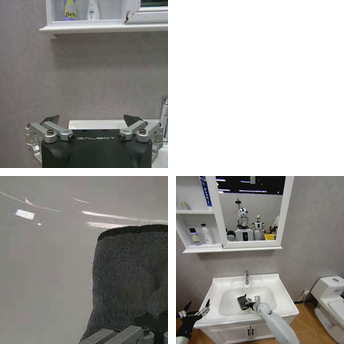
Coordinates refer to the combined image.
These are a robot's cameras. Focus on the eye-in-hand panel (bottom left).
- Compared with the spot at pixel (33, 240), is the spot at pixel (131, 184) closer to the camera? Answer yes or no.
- Yes.
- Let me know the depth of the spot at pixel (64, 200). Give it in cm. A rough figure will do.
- 33 centimeters.
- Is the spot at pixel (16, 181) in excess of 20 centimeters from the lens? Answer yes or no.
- Yes.
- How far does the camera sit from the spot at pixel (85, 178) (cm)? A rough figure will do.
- 32 centimeters.
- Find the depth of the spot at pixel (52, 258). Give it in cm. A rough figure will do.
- 33 centimeters.
